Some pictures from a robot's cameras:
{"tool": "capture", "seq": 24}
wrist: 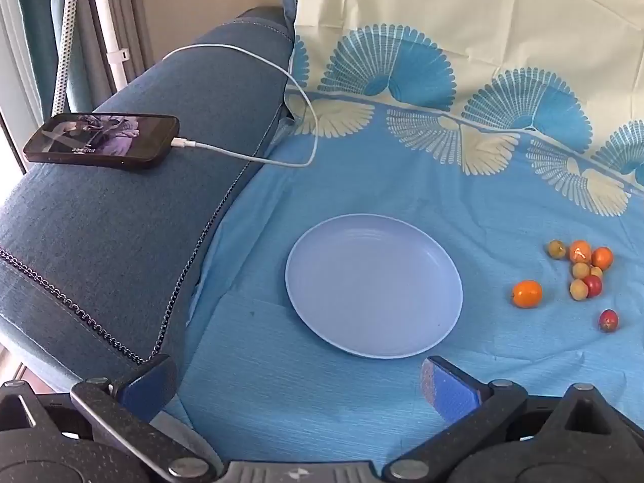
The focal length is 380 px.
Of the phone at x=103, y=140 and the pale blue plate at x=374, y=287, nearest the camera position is the phone.
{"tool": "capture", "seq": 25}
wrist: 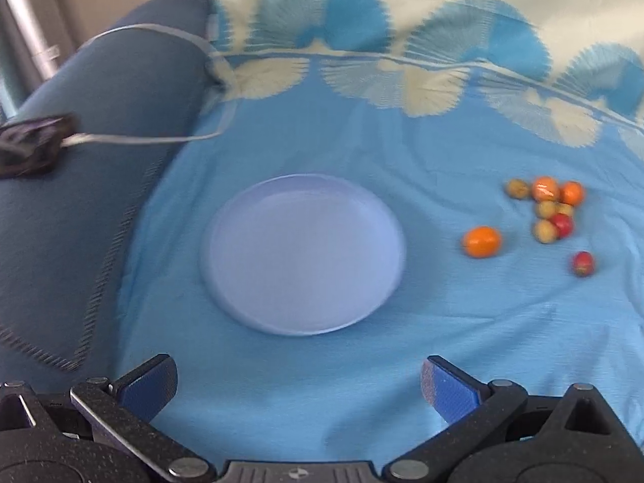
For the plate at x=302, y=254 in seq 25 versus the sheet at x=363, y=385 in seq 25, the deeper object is the plate.
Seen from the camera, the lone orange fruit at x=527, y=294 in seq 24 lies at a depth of 38.2 centimetres.
